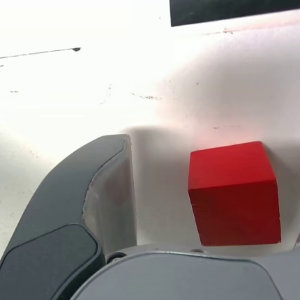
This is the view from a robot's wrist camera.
Q: Does the red cube at (234,193) fit in 3 inches of space side to side?
a. No b. Yes
A: b
Q: At what distance from the camera does the red cube at (234,193) appear?
a. 3.2 inches b. 7.9 inches c. 5.0 inches
A: c
